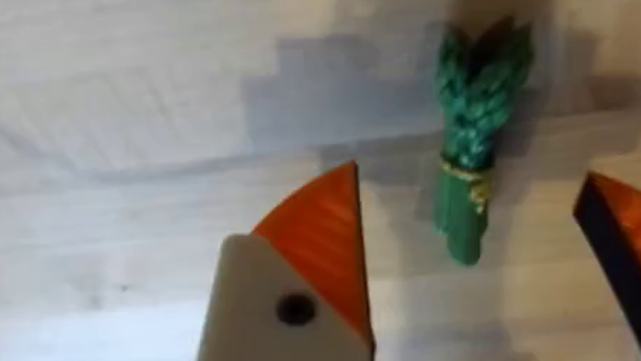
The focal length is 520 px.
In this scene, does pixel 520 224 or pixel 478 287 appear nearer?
pixel 520 224

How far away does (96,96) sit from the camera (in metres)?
0.203

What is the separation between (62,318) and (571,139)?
10.17 inches

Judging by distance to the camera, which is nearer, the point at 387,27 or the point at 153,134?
the point at 387,27

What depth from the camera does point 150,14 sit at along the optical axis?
18.5 cm

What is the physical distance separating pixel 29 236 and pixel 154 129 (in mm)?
87

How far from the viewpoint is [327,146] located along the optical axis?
214 mm

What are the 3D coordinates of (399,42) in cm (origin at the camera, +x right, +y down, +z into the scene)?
(2.8, -5.0, 18.8)

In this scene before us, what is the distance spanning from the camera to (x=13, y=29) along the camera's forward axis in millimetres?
189

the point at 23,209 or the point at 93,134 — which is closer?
the point at 93,134

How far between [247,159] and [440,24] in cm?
9.5

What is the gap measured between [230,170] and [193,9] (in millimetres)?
70

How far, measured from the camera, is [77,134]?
213mm

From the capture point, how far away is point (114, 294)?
26.2 centimetres

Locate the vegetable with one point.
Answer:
(471, 139)

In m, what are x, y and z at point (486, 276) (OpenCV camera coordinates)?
(0.081, 0.047, 0.250)

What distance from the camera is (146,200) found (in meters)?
0.235

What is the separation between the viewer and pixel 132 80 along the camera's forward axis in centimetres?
19.9
